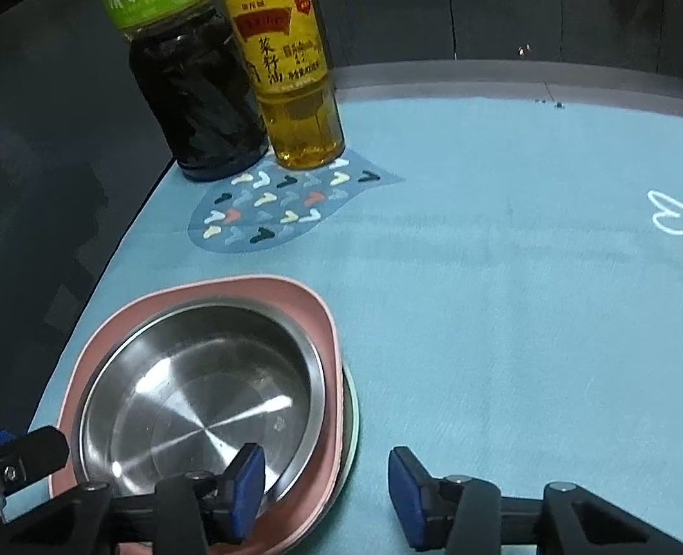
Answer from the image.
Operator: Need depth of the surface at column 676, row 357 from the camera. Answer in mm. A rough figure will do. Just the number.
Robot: 200
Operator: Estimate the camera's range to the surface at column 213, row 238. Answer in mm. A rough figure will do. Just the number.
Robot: 322
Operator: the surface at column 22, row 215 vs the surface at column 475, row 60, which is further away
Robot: surface at column 475, row 60
